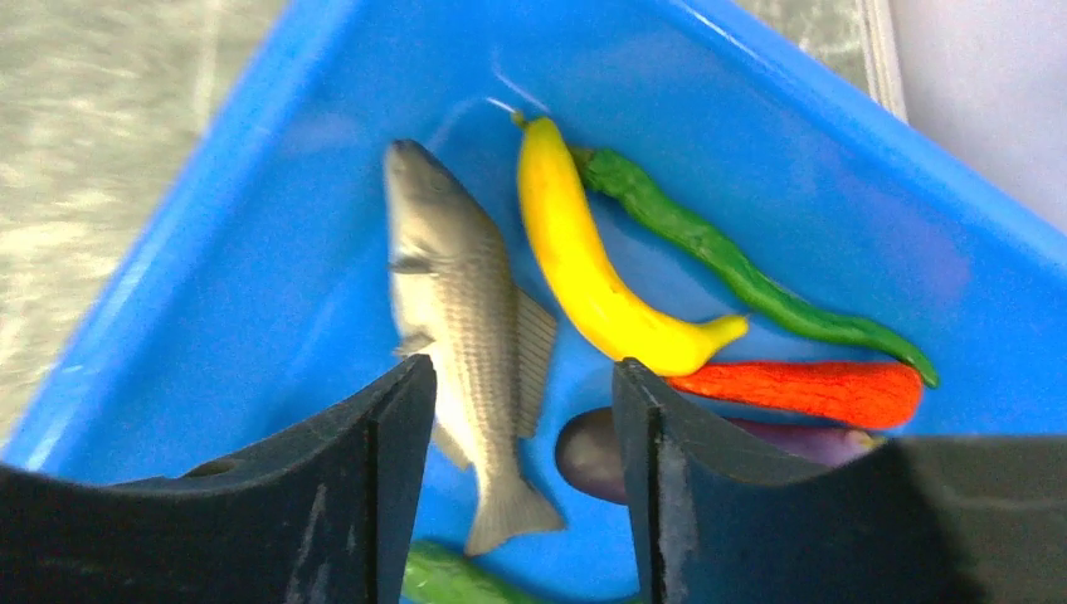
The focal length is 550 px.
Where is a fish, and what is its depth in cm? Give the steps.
Pixel: (472, 321)
Edge pixels: (467, 190), (485, 551)
Size in the image = √((485 - 467)² + (551 - 190)²) = 361 px
True size ≈ 18.5 cm
Distance = focal length × true size / size in the image = 550 × 18.5 / 361 = 28.2 cm
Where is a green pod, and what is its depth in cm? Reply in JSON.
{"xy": [613, 175], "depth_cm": 28.8}
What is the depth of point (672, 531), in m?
0.086
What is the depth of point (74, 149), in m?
0.271
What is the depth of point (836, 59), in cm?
33.4
